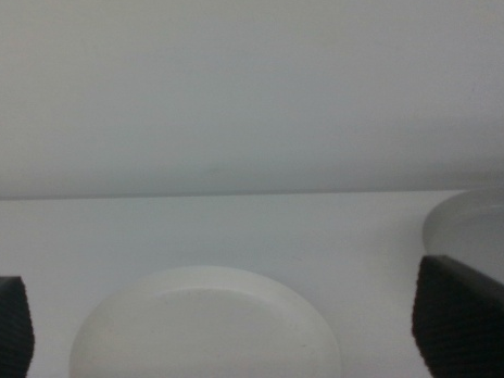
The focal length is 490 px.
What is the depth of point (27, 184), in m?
0.642
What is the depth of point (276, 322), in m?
0.406
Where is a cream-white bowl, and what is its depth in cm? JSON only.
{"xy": [206, 324], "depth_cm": 40.4}
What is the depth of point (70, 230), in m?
0.535
